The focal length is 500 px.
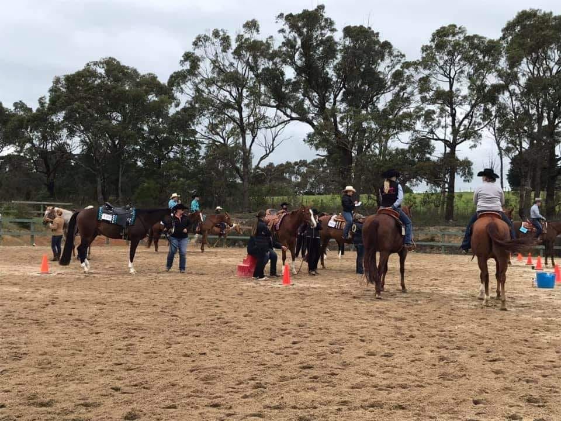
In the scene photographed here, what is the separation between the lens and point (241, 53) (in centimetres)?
3956

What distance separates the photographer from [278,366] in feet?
18.8

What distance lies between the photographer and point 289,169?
145ft

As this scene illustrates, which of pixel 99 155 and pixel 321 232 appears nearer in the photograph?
pixel 321 232

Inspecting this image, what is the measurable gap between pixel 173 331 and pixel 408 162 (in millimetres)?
30655

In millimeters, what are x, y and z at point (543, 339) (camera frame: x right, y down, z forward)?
(3668, 1799, 7016)

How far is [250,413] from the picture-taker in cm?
438

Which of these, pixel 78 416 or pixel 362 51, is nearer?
pixel 78 416

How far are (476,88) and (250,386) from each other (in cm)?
3301

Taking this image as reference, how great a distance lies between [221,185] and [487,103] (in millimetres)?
20472

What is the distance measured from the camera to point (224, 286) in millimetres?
11914

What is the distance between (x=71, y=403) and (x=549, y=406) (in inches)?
171

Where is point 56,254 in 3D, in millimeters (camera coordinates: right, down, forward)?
(-7674, 1495, 17250)

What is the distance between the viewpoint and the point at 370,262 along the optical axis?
34.0 feet

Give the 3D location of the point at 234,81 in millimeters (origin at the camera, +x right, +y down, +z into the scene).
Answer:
(-3598, -10106, 39406)

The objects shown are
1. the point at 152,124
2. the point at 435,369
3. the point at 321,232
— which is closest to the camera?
the point at 435,369

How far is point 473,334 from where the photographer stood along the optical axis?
7.22 m

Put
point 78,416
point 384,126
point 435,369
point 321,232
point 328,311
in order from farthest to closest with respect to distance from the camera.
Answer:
point 384,126 → point 321,232 → point 328,311 → point 435,369 → point 78,416

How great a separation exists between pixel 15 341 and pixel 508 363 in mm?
6205

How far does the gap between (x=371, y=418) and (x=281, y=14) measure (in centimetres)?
3927

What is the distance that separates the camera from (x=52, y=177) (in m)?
47.2

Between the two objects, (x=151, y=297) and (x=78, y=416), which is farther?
(x=151, y=297)

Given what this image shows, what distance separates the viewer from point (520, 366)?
18.9 feet
